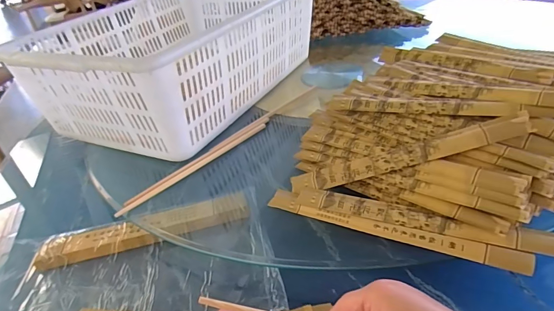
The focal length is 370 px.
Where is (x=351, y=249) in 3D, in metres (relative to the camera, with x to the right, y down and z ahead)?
(0.082, 0.104, 0.406)

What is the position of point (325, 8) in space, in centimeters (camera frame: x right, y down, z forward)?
(10.9, -33.0, 82.9)

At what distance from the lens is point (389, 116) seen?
45.2cm

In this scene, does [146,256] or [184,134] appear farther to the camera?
[184,134]

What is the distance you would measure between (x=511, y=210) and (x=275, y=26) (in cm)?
44.8

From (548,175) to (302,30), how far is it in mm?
506

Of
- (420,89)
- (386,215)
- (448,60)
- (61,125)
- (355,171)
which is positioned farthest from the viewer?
(61,125)

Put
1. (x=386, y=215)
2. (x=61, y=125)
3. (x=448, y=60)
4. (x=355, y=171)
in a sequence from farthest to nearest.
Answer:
(x=61, y=125) > (x=448, y=60) > (x=355, y=171) > (x=386, y=215)

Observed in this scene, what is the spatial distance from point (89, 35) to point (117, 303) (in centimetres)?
49.2

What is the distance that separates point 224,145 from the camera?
54.0 centimetres

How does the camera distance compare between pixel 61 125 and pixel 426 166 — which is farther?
pixel 61 125

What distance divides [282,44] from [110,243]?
43.5 centimetres

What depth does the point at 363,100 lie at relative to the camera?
46.6 centimetres

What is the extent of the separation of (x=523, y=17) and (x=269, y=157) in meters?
1.226

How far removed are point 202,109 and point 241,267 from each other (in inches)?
9.16

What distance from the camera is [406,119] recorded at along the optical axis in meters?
0.440

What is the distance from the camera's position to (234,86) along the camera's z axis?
22.60 inches

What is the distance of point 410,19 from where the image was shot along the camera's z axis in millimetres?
825

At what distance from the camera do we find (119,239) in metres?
0.446

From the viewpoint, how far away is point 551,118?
0.376m

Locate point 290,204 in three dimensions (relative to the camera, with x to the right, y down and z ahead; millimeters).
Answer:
(15, 56, 423)

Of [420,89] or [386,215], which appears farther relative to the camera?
[420,89]

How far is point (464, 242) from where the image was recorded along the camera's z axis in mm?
342
